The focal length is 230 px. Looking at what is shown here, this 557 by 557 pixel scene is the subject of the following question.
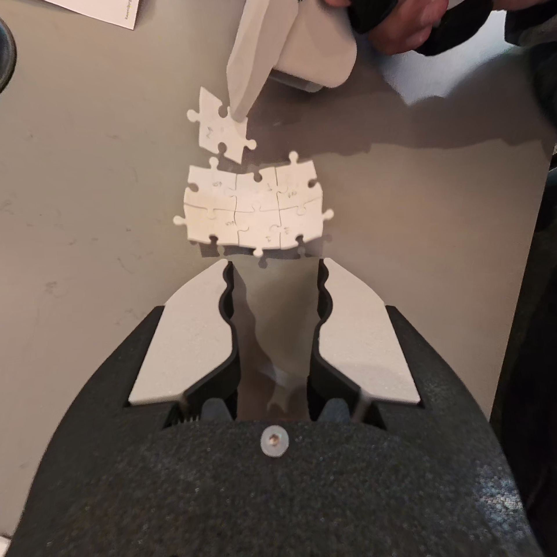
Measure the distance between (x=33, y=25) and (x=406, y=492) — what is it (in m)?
0.303

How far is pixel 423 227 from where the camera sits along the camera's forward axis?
0.524 ft

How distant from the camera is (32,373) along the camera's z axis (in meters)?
0.129

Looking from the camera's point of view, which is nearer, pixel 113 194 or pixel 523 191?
pixel 113 194

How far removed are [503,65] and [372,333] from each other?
0.843 feet

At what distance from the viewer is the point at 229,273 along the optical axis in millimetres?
119

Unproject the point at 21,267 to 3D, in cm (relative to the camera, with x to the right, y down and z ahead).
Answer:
(-14.9, -0.6, 13.6)

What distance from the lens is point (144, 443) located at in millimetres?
49

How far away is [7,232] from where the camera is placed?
138 millimetres

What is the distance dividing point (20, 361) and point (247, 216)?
0.150 m

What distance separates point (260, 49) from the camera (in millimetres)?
107

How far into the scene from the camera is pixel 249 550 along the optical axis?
36 millimetres

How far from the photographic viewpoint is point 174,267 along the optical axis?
143 mm

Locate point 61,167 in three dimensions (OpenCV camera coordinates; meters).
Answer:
(-0.135, -0.069, 0.146)

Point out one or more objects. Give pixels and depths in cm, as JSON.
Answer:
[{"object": "grey table", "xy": [90, 180], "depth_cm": 14.6}]

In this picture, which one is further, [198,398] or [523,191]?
[523,191]

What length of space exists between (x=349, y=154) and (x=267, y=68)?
75 mm

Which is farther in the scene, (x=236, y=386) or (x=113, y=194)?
(x=113, y=194)
